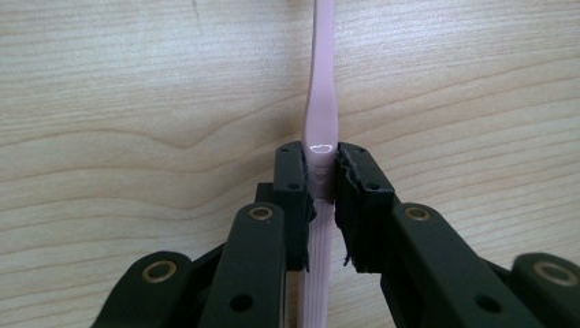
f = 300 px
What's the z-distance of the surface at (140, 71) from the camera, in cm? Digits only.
11

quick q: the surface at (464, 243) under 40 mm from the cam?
no

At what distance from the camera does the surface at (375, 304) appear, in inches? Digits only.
5

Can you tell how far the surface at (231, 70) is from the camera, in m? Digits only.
0.11

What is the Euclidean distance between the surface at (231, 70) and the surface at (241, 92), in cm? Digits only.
1

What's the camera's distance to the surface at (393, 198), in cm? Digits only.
8

